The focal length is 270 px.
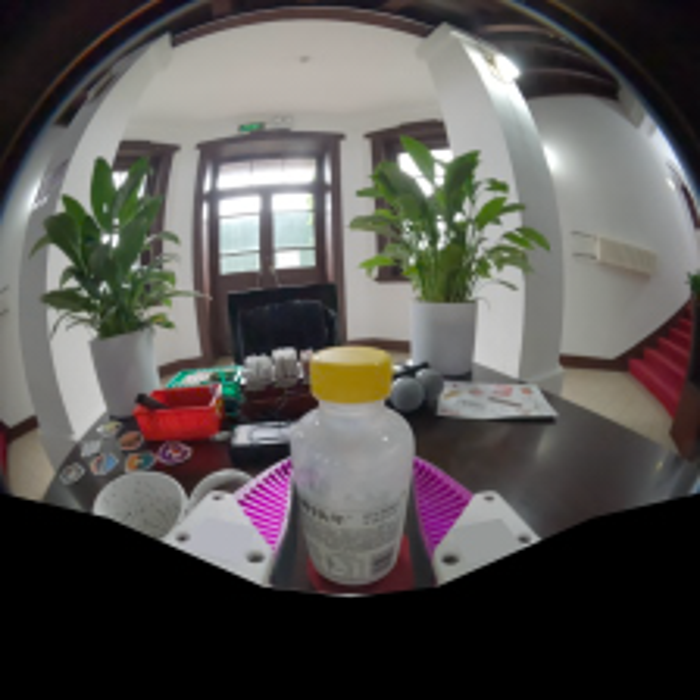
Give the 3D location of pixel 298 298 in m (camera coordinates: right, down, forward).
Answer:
(-0.253, -0.248, 1.305)

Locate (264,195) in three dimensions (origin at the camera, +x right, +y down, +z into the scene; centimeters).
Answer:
(-171.2, -305.2, 461.6)

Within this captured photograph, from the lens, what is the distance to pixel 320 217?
5056 millimetres

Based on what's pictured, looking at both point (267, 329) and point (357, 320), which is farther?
point (357, 320)

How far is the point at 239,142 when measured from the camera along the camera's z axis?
3.632 m

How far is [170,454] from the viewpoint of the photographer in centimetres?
36.0

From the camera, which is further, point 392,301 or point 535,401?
point 392,301

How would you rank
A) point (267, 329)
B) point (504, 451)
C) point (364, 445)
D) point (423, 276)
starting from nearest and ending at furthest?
1. point (364, 445)
2. point (504, 451)
3. point (423, 276)
4. point (267, 329)

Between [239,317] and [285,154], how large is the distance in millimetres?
5136

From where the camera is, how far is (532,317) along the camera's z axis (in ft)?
4.036

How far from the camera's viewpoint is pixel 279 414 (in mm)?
478

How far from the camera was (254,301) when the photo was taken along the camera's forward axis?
4.091 feet

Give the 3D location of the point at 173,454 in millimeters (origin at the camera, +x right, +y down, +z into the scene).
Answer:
(-297, 177, 361)

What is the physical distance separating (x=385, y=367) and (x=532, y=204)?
1.581 metres

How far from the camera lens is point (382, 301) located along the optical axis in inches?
214.01

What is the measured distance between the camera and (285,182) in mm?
4645

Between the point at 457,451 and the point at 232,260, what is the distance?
18.015 ft

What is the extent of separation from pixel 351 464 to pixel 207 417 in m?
0.384

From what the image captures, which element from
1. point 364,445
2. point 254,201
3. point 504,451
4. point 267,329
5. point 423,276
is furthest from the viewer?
point 254,201

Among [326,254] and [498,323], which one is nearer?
[498,323]

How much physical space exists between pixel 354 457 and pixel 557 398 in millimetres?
587

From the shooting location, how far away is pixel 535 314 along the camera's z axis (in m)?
1.235

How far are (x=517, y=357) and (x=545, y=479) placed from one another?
121.5 centimetres
